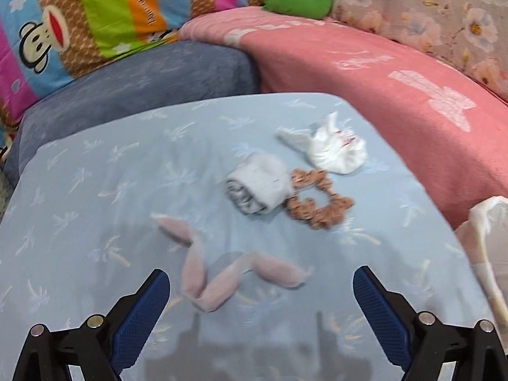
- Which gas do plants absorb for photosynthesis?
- Carbon dioxide
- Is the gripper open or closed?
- Open
- How much is the width of the rolled grey-white wad @ (258, 189)? Roughly is fine. Say it as you would aloud.
- Sixty-four millimetres
- From the camera, how far is the light blue table cover @ (72, 220)? Roughly is fine. Say it as you would aloud.
- Two hundred thirty-three millimetres
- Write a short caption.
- A gripper reaches over a light blue patterned surface holding a few small fabric items.
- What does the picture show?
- A pink and grey fabric strip, a grey cloth bundle, a brown scrunchie and a crumpled white item lie on a light blue patterned cover, with colourful bedding behind and gripper jaws in front.
